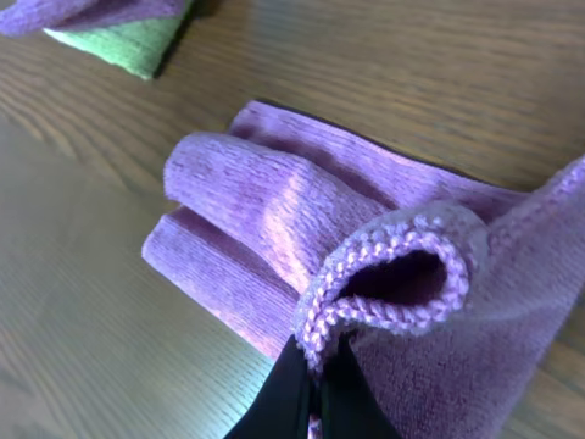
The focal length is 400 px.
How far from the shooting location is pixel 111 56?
309 millimetres

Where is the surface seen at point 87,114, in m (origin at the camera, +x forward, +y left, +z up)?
(0.348, 0.176, 0.091)

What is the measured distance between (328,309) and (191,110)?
24.1 cm

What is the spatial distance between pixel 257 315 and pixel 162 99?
18.8 cm

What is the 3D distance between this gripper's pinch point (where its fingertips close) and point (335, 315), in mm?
22

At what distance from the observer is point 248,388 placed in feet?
0.744

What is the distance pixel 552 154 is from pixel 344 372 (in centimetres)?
15.7

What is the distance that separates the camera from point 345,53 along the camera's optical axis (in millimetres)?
232

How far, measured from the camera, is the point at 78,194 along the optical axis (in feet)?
1.100

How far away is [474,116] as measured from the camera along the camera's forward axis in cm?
18.9

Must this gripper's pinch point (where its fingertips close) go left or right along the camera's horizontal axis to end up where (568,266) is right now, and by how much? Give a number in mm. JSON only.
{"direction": "right", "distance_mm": 105}

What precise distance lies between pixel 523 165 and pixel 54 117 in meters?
0.387

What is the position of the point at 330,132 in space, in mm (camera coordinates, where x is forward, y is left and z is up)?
(223, -22, 49)

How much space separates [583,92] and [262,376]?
0.213 m

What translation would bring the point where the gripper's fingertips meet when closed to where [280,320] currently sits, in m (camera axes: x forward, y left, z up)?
(0.106, 0.010, -0.016)

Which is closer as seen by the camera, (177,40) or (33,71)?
(177,40)

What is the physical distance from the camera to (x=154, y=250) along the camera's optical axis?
0.245 meters

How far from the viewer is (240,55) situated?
27.2cm

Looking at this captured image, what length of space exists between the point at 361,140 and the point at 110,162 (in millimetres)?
212

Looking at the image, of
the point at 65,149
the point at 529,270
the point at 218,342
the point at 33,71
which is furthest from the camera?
the point at 33,71

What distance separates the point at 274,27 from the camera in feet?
0.858

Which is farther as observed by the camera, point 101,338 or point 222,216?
point 101,338

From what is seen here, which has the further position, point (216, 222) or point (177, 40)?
point (177, 40)

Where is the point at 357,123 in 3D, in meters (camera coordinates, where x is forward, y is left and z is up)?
(0.220, -0.037, 0.054)

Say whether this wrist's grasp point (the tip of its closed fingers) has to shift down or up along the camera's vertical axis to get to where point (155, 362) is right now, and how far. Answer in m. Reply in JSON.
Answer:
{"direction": "down", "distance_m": 0.060}

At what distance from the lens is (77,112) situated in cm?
35.7

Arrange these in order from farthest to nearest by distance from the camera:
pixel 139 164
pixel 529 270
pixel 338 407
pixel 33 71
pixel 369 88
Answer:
pixel 33 71 → pixel 139 164 → pixel 369 88 → pixel 529 270 → pixel 338 407
